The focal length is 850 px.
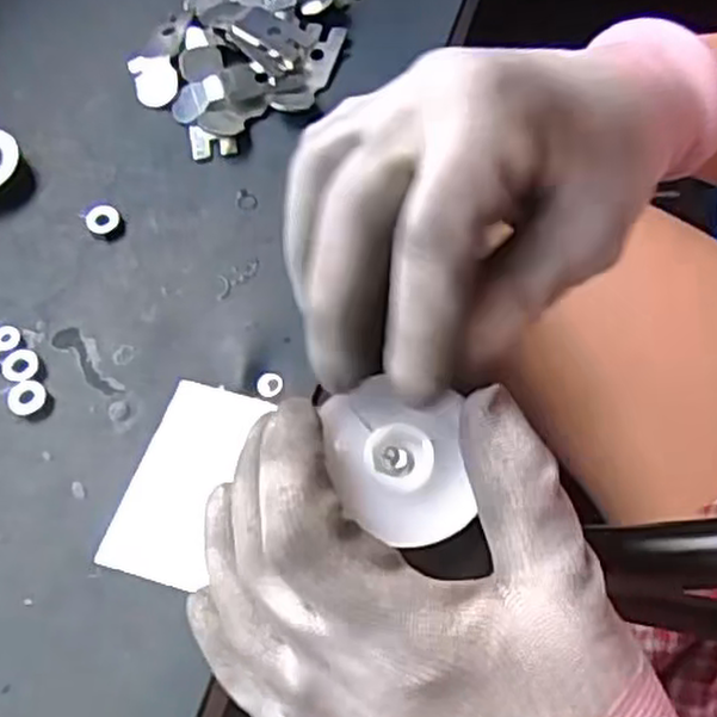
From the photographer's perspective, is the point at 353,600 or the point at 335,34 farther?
the point at 335,34

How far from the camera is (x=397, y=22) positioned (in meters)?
0.440

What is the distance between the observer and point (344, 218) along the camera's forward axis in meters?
0.219

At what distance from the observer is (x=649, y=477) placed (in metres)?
0.467

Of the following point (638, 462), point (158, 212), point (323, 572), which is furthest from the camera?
point (638, 462)

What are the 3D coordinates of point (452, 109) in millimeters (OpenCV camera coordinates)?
(24, -64, 215)

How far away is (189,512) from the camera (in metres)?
0.307

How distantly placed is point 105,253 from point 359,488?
0.658 ft

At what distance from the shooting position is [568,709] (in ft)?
0.676

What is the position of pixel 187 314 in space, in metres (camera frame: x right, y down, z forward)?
(-0.070, -0.018, 0.356)

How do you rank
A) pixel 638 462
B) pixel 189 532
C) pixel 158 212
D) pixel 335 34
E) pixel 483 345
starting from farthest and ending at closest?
pixel 638 462 → pixel 335 34 → pixel 158 212 → pixel 189 532 → pixel 483 345

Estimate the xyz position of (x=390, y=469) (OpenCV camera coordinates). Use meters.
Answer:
(0.009, 0.030, 0.231)

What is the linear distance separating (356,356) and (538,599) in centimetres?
7.9

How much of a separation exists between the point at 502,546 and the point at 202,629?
0.100 m

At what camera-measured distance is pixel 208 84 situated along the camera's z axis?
1.325 feet

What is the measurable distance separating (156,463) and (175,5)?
0.871 feet

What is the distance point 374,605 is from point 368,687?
25 mm

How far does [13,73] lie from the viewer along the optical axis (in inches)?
17.10

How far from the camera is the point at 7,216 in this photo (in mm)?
391

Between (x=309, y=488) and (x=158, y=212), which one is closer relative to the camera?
(x=309, y=488)

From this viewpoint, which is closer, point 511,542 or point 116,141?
point 511,542

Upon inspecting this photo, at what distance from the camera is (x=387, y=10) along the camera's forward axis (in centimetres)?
44.3
